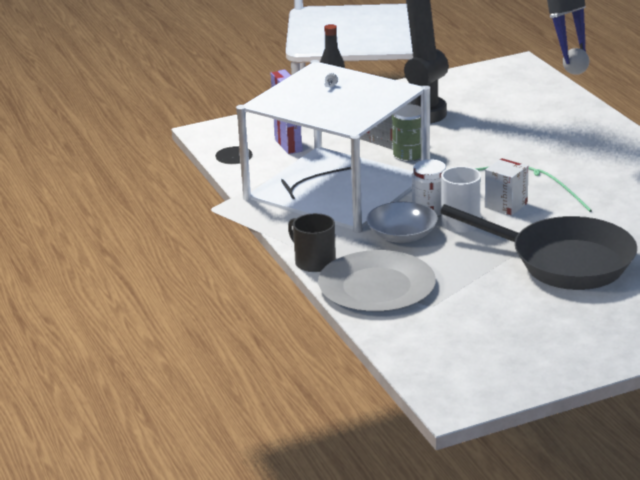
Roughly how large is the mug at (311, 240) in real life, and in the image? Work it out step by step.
Real size ≈ 12.1 cm
Opposite edges: (310, 213), (313, 271)
Apparent size = sqrt((313 - 310)^2 + (271 - 213)^2) = 58 px
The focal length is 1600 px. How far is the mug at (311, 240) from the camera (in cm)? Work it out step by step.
Distance = focal length * real size / apparent size = 1600 * 12.1 / 58 = 333.8 cm
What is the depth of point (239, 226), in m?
5.04
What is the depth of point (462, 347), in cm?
292.4
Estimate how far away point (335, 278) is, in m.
3.13
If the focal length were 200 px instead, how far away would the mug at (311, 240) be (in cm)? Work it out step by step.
Distance = focal length * real size / apparent size = 200 * 12.1 / 58 = 41.7 cm
